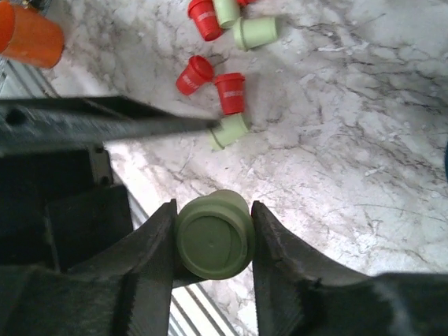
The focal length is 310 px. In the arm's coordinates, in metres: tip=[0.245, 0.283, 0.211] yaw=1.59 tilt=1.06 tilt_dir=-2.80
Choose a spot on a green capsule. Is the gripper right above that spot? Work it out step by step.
Green capsule: pixel (212, 245)
Going straight down, the gripper lands at: (309, 206)
Error right in the image ≈ 0.014 m (measured parallel to the ground, though from here the point appears left of the landing spot)
Error up in the image ≈ -0.013 m
Image right, in the arm's axes = (cos(yaw), sin(yaw)) = (cos(1.59), sin(1.59)) = (-0.019, 1.000)
Image up, in the arm's axes = (-sin(yaw), cos(yaw)) = (-1.000, -0.019)
Move = error right × image right + error up × image up = 0.014 × (-0.019, 1.000) + (-0.013) × (-1.000, -0.019) = (0.013, 0.014) m
Target = tip + move = (0.245, 0.283) + (0.013, 0.014) = (0.258, 0.297) m
Length of the move = √(0.013² + 0.014²) = 0.019 m
Lined up (within 0.02 m)? 0.019 < 0.02, so yes
